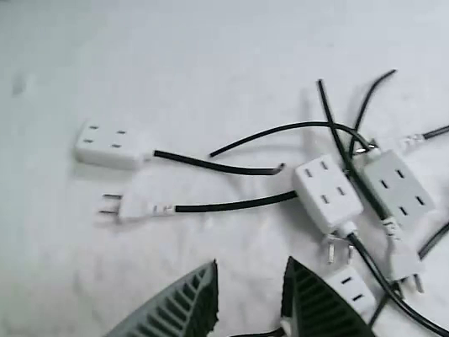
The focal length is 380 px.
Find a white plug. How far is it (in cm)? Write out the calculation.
Pixel: (109, 145)
Edges: (77, 140), (145, 151)
Size in pixels = √((145 − 77)² + (151 − 140)²) = 69 px
True size ≈ 5.0 cm
Depth = focal length × true size / size in pixels = 380 × 5.0 / 69 = 27.5 cm
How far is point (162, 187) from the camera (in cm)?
28.9
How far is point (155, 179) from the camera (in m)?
0.29
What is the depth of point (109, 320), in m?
0.25
